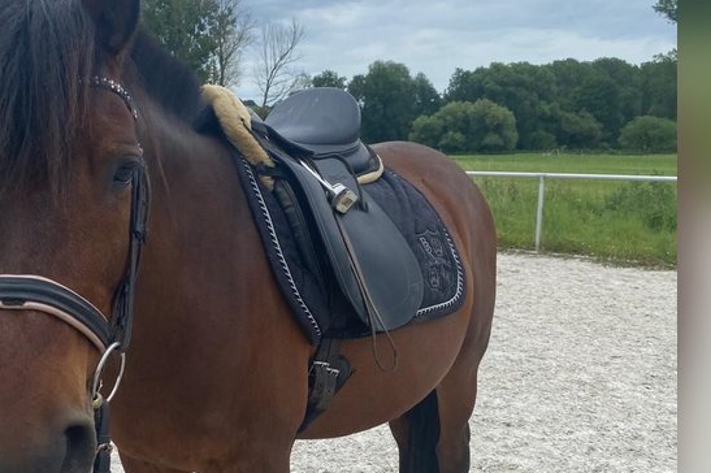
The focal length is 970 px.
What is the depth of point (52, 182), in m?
1.299
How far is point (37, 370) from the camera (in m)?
1.241
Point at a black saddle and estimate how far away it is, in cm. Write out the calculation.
Location: (342, 233)
Edges: (295, 96), (384, 367)
Apparent size = √((384 − 295)² + (367 − 96)²) = 285 px
True size ≈ 59.4 cm
Distance from the camera = focal length × true size ÷ apparent size = 970 × 59.4 ÷ 285 = 202.2 cm
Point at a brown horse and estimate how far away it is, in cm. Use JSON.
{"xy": [193, 319], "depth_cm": 166.1}
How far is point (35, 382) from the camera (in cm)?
123.9
